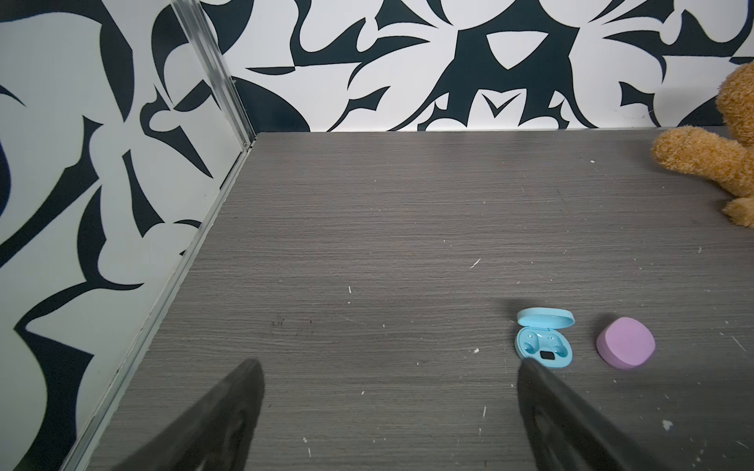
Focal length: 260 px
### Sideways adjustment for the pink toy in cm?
27.0 centimetres right

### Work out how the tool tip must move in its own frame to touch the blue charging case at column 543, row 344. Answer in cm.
18.2 centimetres right; 16.2 centimetres down; 15.0 centimetres forward

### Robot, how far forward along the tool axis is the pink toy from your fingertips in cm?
about 14.7 centimetres

